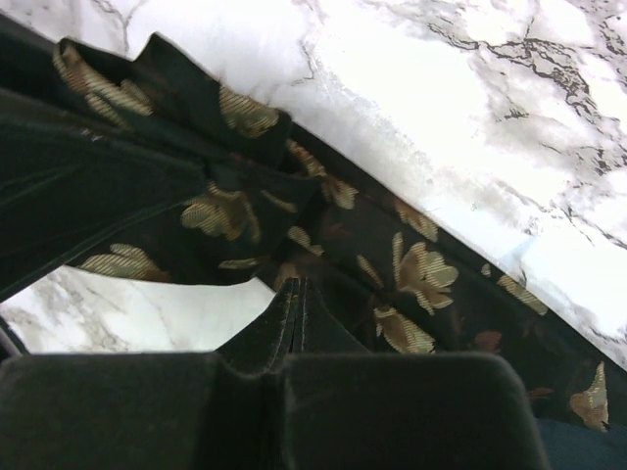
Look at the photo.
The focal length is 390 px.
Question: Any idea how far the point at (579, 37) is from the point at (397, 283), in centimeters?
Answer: Somewhere around 10.9 centimeters.

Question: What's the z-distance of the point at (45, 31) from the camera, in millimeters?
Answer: I'd estimate 219 millimeters.

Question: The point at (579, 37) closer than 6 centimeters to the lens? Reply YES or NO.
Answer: NO

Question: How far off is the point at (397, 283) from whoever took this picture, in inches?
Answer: Around 6.1 inches.

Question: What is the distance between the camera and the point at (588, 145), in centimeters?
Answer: Somewhere near 13.5 centimeters.

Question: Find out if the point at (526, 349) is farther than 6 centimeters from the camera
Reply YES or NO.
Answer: YES

